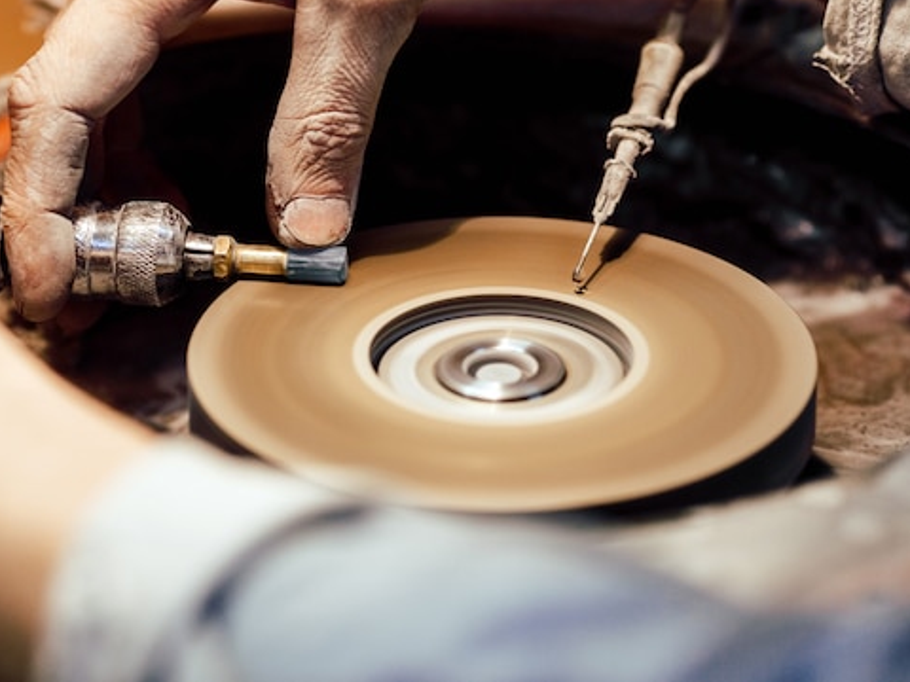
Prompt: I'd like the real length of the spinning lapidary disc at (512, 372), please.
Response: Approximately 148 millimeters.

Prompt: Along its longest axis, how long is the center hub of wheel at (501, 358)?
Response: close to 65 millimeters

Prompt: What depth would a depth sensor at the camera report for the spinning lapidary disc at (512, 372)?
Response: The camera is 494 millimeters from the spinning lapidary disc at (512, 372).

